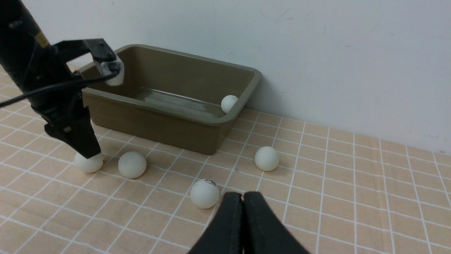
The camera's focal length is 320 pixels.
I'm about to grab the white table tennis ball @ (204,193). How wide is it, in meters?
0.039 m

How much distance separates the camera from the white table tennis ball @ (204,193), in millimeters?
426 mm

